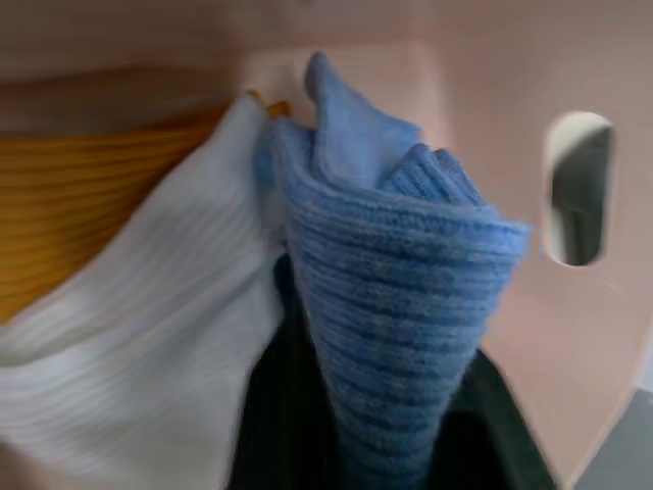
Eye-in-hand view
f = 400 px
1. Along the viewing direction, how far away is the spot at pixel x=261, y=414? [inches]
2.1 in.
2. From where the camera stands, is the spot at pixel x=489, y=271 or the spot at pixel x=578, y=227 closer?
The spot at pixel x=489, y=271.
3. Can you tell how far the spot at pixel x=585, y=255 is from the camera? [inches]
7.8 in.
